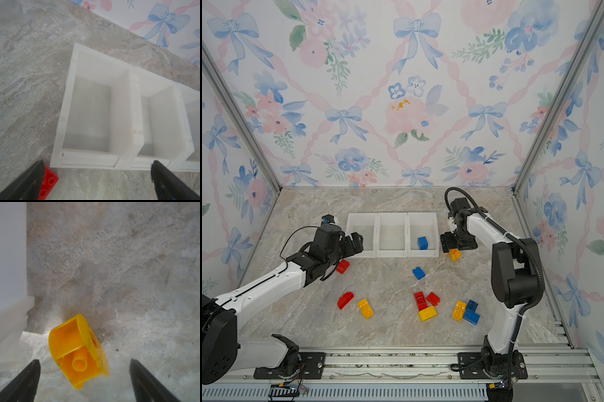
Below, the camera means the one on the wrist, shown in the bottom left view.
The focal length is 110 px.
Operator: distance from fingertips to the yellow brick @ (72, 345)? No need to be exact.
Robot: approx 2 cm
